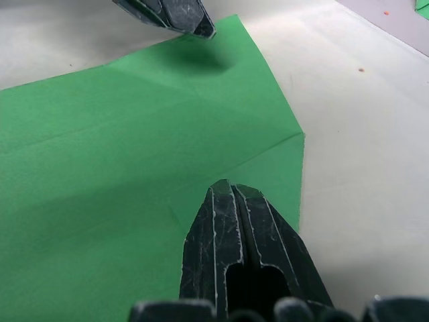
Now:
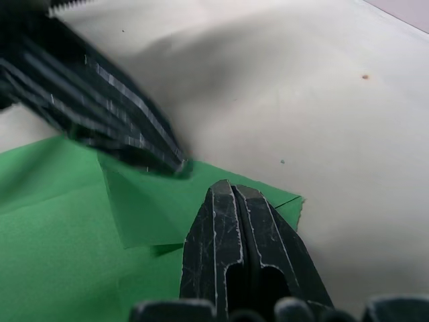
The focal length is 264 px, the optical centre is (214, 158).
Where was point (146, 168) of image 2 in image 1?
moved
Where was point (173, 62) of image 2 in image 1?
hidden
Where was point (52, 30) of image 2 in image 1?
out of view
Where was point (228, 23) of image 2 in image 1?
out of view
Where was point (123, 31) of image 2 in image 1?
out of view
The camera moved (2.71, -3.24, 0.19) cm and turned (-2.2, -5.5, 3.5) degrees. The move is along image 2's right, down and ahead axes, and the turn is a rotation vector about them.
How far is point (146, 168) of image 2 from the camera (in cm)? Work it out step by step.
Match in image 1: it moved, so can't triangulate
Depth: about 9.7 cm
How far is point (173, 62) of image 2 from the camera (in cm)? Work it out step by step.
Match in image 1: hidden, so can't triangulate
Depth: about 14.9 cm
